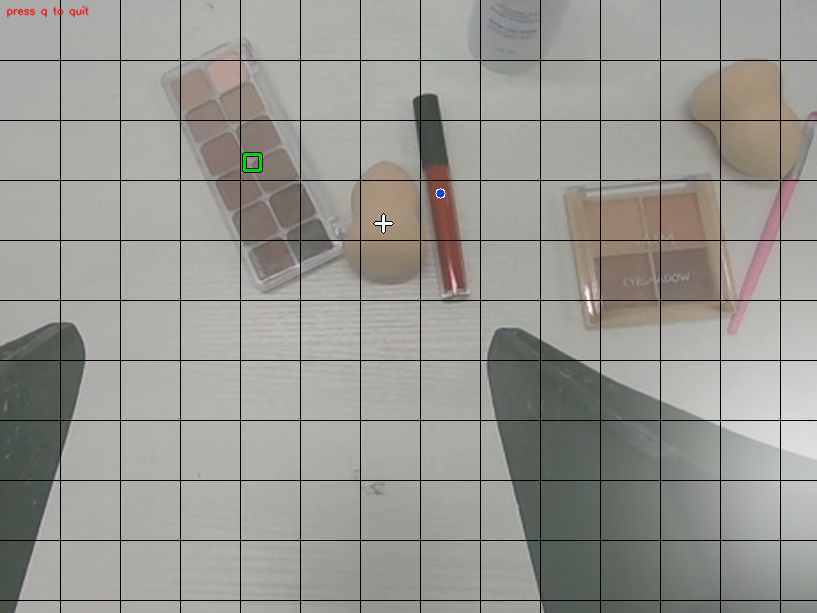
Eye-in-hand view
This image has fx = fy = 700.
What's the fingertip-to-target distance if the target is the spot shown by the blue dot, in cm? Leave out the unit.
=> 20.4
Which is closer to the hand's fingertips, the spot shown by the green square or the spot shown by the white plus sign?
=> spot shown by the white plus sign
